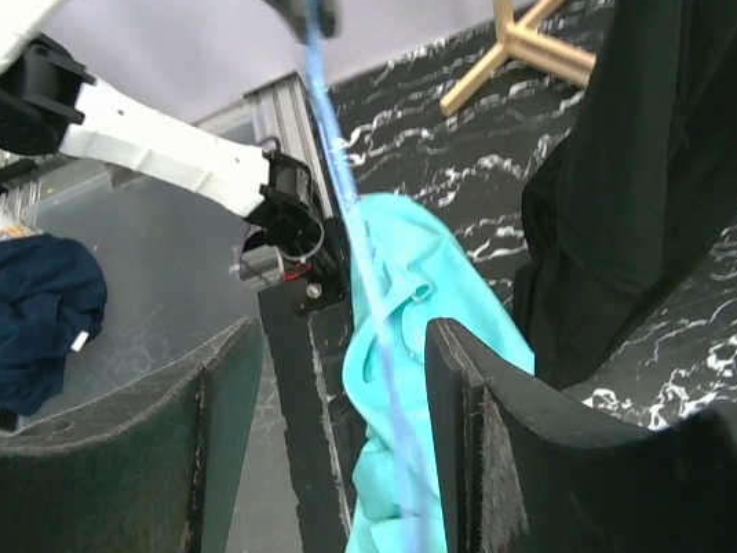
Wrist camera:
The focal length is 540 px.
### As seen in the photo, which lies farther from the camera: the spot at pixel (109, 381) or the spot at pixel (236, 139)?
the spot at pixel (236, 139)

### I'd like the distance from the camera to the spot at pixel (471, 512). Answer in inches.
4.0 inches

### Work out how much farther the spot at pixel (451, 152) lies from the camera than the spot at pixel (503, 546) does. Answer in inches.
25.0 inches

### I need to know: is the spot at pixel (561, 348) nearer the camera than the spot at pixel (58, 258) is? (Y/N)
Y

